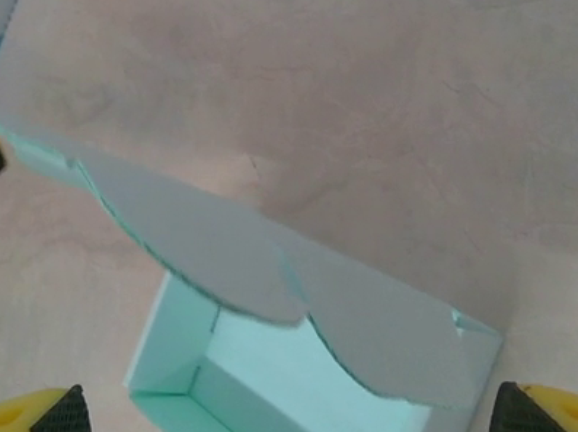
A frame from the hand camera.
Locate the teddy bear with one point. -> I can't tell, because I don't see any teddy bear.
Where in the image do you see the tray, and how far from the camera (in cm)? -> (x=287, y=425), 26.5 centimeters
